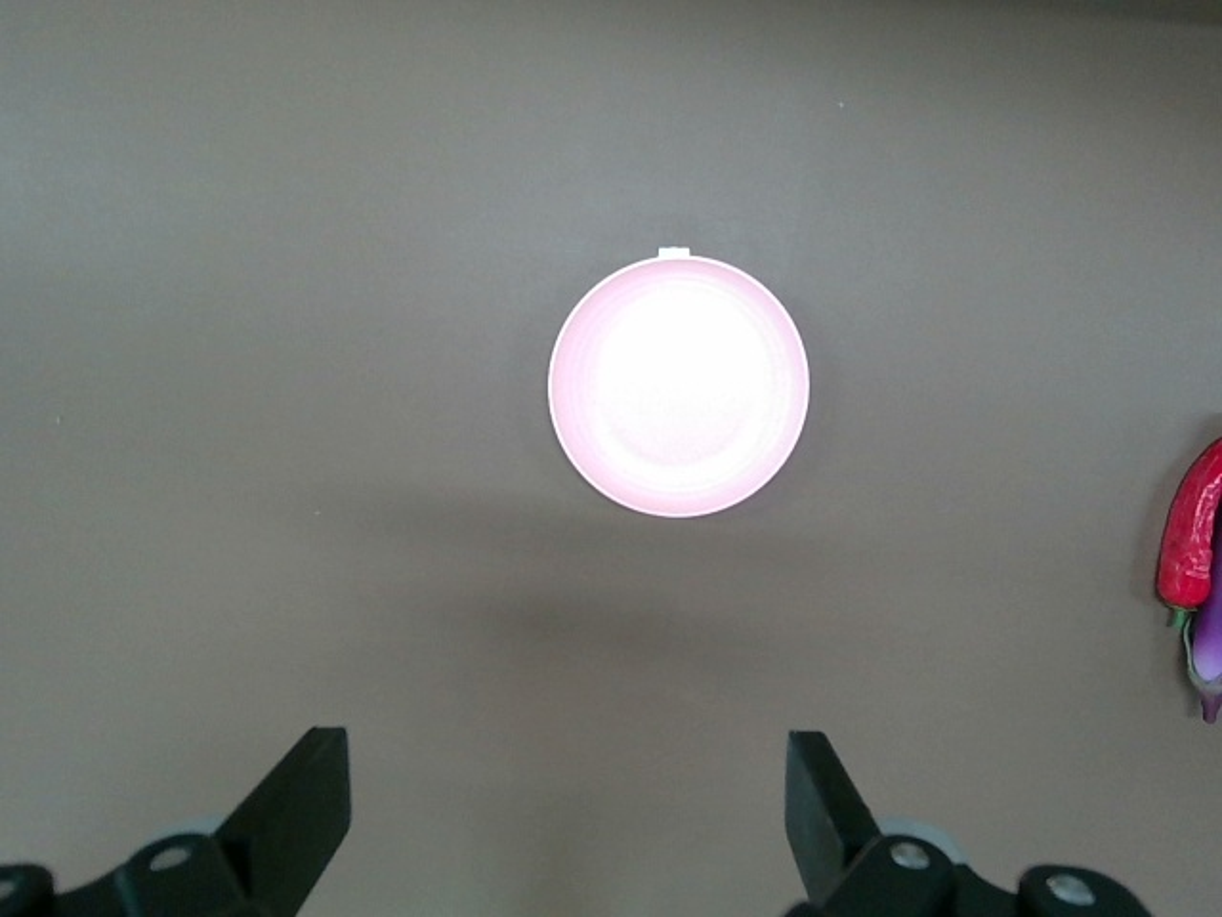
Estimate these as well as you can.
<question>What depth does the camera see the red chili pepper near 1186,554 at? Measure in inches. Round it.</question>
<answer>Looks like 23 inches.</answer>
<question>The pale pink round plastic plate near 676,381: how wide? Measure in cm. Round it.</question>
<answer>About 20 centimetres across.</answer>
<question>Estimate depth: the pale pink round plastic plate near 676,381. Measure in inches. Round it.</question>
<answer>Looks like 23 inches.</answer>
